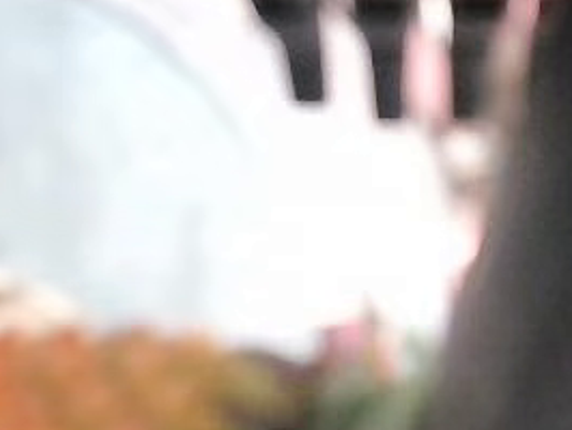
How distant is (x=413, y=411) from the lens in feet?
0.45

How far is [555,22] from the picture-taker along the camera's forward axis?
2.36 inches

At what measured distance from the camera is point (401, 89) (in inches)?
5.19

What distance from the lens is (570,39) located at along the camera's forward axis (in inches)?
2.27

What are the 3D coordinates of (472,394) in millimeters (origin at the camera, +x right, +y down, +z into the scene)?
(25, 24, 86)

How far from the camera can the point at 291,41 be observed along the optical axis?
12.1 cm

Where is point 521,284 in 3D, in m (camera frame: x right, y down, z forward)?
(0.027, 0.008, 0.071)

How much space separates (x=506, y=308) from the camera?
0.07 metres

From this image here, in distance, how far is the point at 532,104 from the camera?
65mm

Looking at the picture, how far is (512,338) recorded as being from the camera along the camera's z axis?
7.5 cm

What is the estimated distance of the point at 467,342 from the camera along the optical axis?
8.5 centimetres
